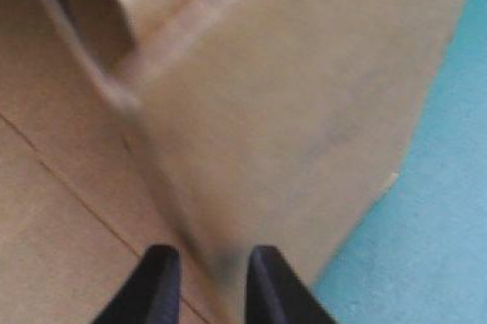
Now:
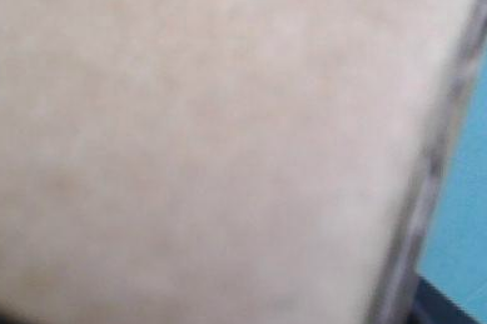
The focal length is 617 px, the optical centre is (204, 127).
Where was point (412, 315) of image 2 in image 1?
on the gripper
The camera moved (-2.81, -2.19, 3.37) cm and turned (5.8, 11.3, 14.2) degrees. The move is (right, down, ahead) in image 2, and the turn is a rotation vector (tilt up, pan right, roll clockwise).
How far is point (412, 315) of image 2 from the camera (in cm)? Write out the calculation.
Same point in image 1: it moves with the camera, so can't triangulate
Depth by eye ≈ 9.2 cm
